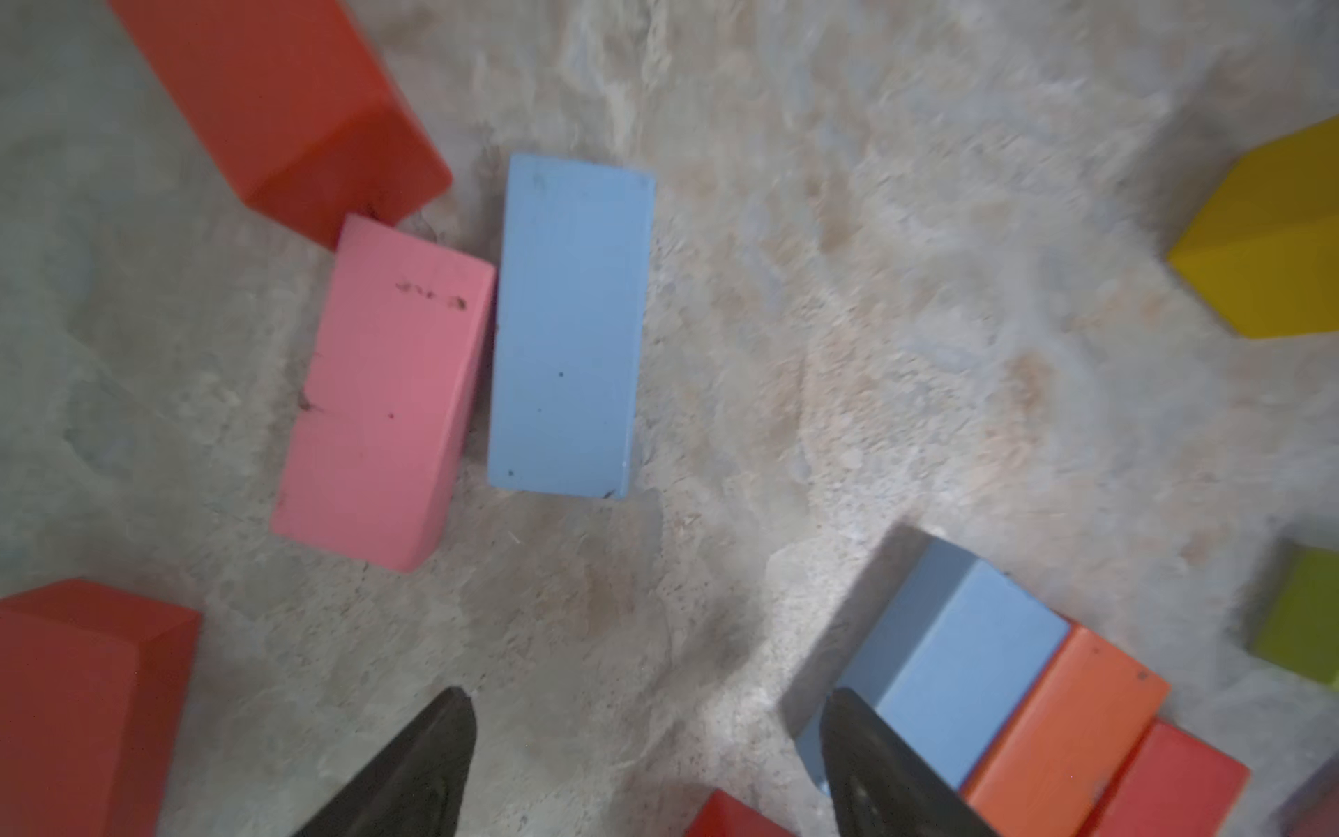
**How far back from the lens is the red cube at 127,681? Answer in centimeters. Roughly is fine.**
about 9 cm

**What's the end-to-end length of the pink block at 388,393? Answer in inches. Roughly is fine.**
about 2 in

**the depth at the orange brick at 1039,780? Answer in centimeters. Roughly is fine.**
about 11 cm

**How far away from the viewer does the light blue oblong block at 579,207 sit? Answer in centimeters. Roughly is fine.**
about 9 cm

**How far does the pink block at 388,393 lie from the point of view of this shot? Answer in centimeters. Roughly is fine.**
about 9 cm

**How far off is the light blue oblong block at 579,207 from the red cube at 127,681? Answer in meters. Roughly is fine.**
about 0.12 m

